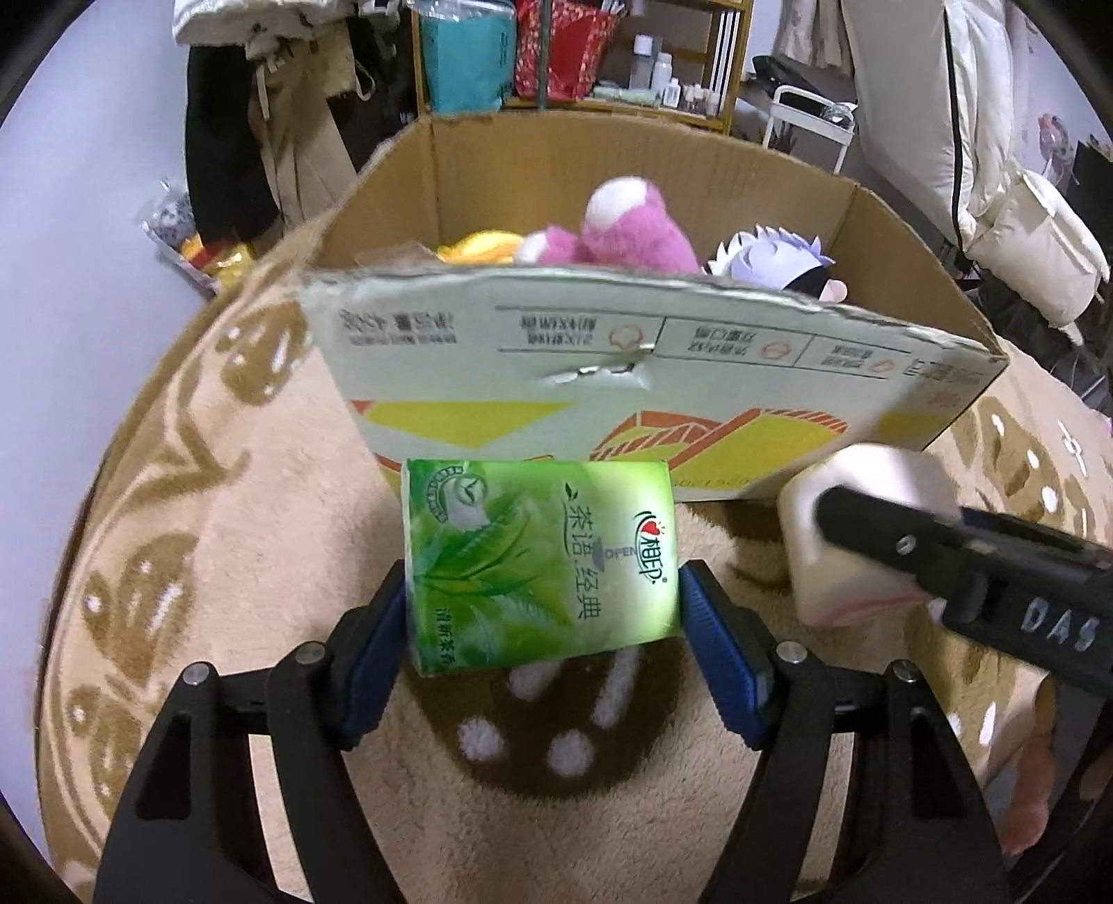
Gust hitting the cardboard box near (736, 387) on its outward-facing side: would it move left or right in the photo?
left

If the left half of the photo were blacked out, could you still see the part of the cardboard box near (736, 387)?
yes

